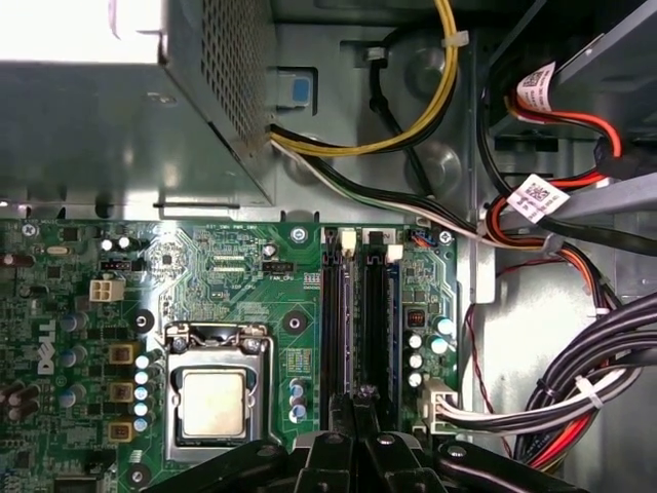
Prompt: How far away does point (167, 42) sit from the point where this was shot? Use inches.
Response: About 2.5 in.

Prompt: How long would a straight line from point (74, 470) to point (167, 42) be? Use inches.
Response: About 8.5 in.

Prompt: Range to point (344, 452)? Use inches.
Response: About 3.6 in.

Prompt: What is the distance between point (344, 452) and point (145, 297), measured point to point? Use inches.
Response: About 5.7 in.

